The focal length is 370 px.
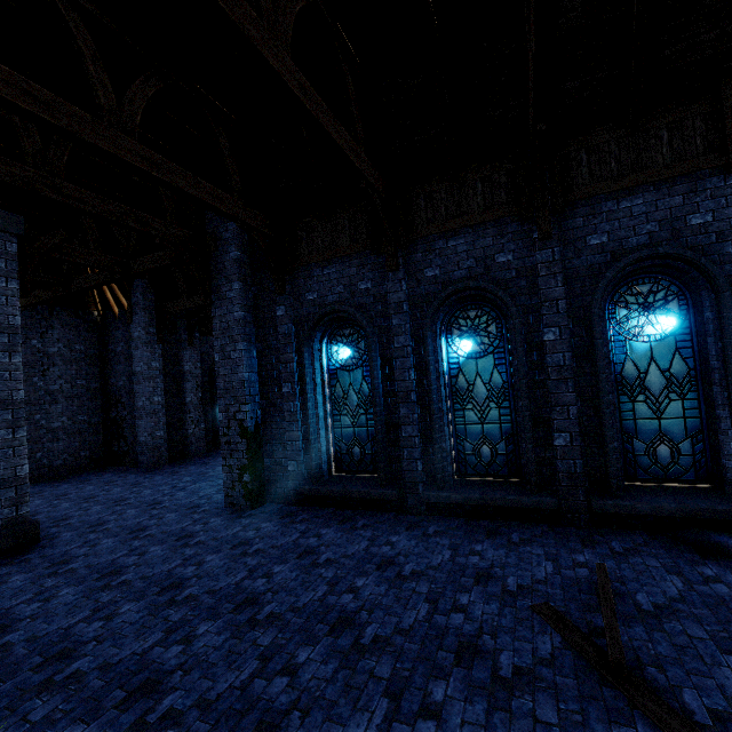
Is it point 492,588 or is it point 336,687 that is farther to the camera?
point 492,588

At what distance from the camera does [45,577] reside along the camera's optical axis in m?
6.39

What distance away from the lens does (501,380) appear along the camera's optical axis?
7555 millimetres

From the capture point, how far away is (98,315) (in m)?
17.0

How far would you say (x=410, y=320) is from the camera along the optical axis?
794 centimetres

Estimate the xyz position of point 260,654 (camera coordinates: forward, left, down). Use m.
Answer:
(4.09, 1.18, 3.23)

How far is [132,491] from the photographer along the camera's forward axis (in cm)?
1188

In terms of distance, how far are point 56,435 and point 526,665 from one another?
1840 cm

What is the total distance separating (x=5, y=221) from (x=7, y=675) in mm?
8561

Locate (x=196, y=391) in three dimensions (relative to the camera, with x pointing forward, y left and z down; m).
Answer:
(17.67, 8.20, 1.24)

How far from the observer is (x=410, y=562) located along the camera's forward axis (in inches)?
231

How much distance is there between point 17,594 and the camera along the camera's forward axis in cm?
587

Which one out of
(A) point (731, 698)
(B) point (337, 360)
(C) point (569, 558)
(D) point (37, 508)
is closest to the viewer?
(A) point (731, 698)

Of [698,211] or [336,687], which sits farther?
[698,211]

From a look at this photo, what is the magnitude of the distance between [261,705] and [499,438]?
5.82m

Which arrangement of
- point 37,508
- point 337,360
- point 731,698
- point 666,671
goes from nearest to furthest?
1. point 731,698
2. point 666,671
3. point 337,360
4. point 37,508

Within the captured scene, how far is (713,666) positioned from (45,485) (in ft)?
61.2

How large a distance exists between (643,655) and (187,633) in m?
5.10

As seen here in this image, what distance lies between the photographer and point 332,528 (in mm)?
7461

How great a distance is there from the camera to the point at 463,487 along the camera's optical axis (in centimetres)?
738

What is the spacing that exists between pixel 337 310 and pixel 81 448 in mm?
14757

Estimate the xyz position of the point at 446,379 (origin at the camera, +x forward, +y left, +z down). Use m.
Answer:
(7.97, -1.76, 0.29)
